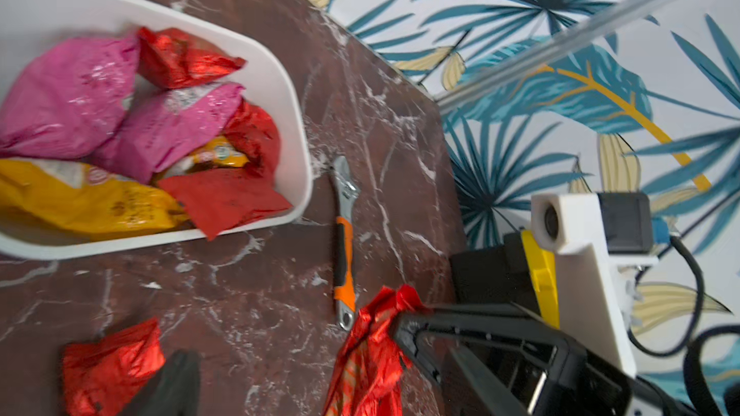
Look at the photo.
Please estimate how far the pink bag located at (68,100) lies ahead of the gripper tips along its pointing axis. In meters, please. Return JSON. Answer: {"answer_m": 0.153}
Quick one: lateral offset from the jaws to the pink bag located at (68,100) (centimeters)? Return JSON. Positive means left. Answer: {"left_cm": 16.0}
